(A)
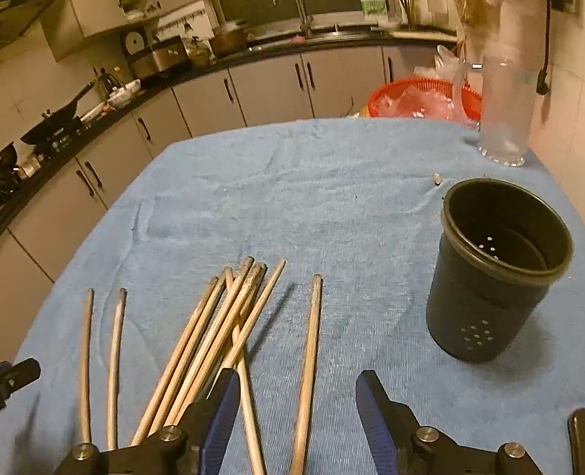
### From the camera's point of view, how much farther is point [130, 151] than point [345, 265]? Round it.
95 cm farther.

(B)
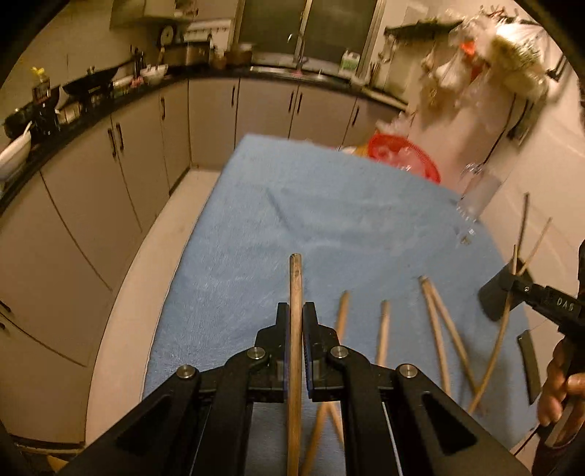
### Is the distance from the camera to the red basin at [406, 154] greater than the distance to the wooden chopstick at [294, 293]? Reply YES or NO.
YES.

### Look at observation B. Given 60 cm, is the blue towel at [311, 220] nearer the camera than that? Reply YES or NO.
YES.

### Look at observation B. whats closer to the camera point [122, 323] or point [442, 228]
Point [442, 228] is closest.

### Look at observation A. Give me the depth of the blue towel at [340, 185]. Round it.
I'd say 35 cm.

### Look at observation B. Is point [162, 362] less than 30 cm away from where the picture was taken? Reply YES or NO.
YES.

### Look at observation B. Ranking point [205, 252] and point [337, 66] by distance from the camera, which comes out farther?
The more distant is point [337, 66].

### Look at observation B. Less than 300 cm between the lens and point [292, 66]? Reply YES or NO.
YES.

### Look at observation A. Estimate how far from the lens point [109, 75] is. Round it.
142 cm from the camera.

